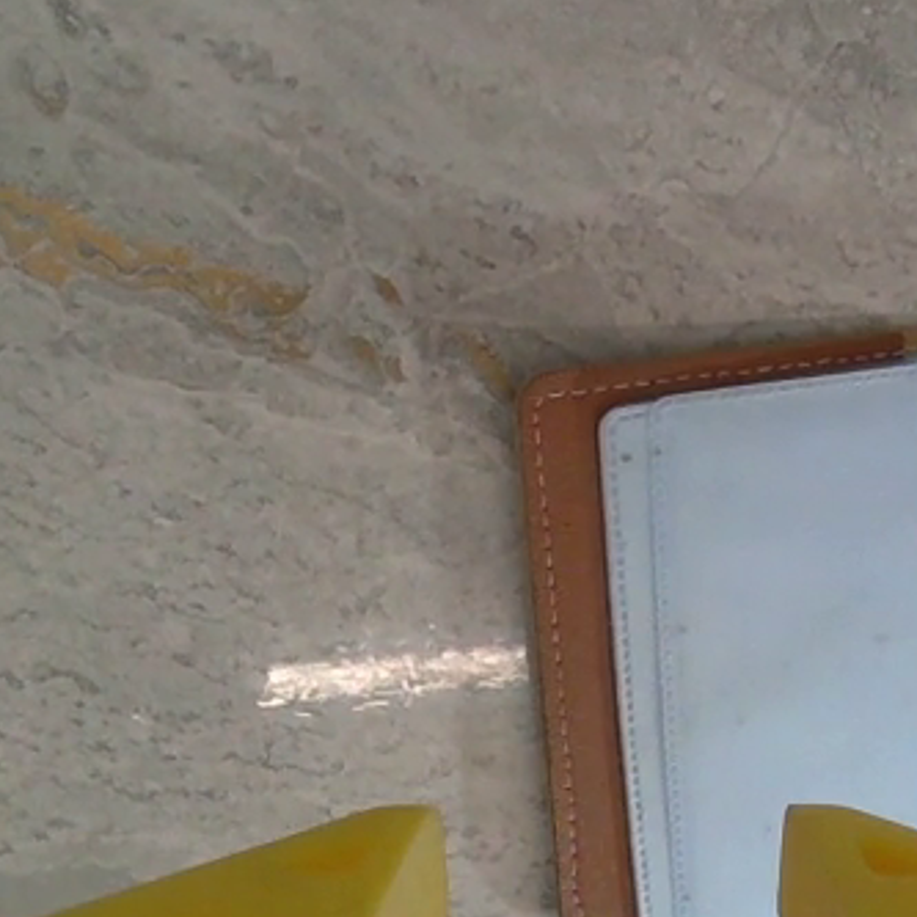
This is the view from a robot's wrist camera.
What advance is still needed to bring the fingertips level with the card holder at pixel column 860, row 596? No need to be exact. 7 cm more.
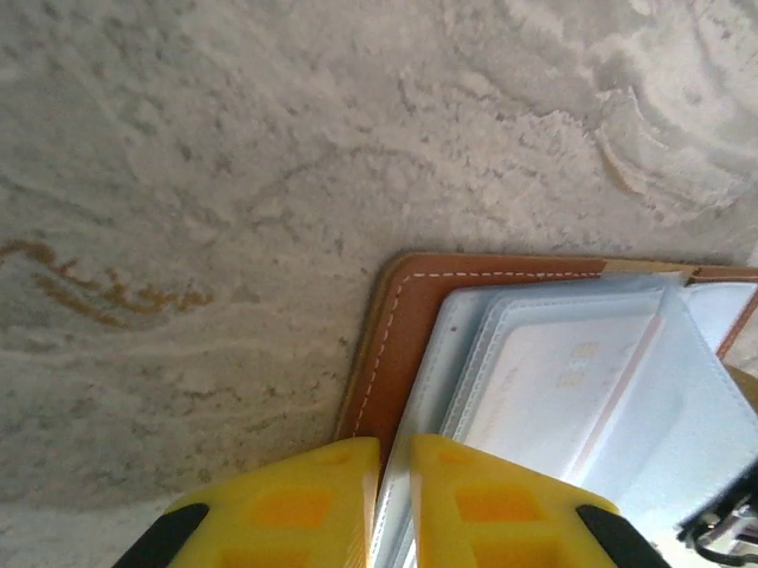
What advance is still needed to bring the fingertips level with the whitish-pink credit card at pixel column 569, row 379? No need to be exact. 2 cm more.
